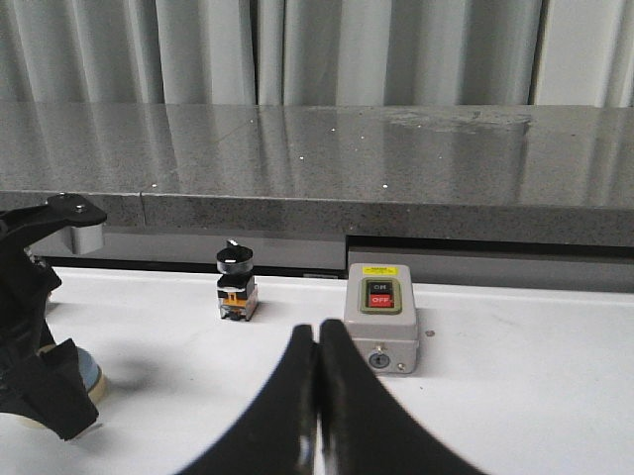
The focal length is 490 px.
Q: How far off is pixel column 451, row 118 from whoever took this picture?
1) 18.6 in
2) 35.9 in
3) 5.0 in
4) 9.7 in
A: 2
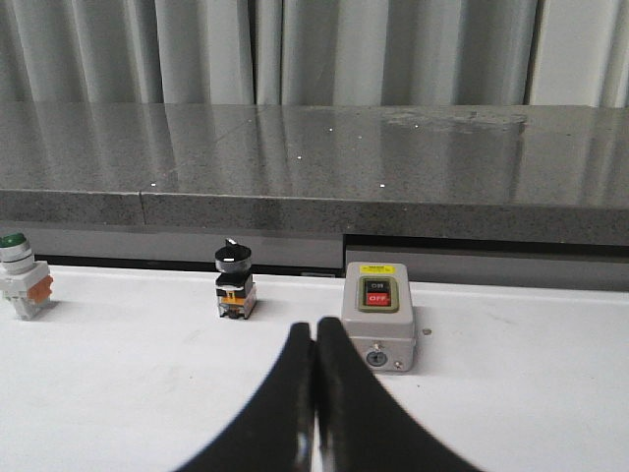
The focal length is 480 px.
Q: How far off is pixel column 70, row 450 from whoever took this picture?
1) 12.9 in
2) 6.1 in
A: 1
